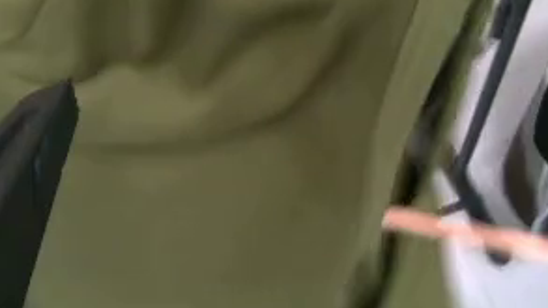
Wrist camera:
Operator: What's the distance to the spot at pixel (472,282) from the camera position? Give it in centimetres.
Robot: 120 cm.
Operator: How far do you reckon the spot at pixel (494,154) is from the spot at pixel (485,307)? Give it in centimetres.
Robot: 35 cm.
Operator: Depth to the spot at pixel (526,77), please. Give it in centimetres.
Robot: 145 cm.
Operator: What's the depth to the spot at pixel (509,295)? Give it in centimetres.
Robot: 119 cm.
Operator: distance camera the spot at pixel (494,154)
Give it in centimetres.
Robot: 135 cm.
